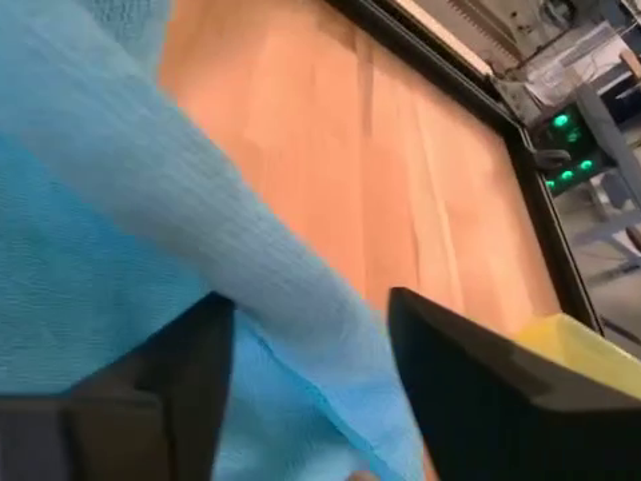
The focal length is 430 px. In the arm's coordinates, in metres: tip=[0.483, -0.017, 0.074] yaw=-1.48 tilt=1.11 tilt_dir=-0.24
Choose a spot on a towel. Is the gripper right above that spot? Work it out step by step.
Towel: at (277, 307)
Going straight down, the gripper lands at: (308, 314)
Error right in the picture ~ -0.011 m
Error up in the picture ~ -0.002 m
Picture right, in the arm's axes = (cos(yaw), sin(yaw)) = (cos(-1.48), sin(-1.48)) = (0.091, -0.996)
Picture up, in the arm's axes = (-sin(yaw), cos(yaw)) = (0.996, 0.091)
Move = error right * picture right + error up * picture up = -0.011 * (0.091, -0.996) + (-0.002) * (0.996, 0.091) = (-0.003, 0.011) m
New position = tip + move = (0.483, -0.017) + (-0.003, 0.011) = (0.480, -0.006) m
Distance to move = sqrt((-0.003)**2 + 0.011**2) = 0.011 m
Lined up (within 0.02 m)? 0.011 < 0.02, so yes
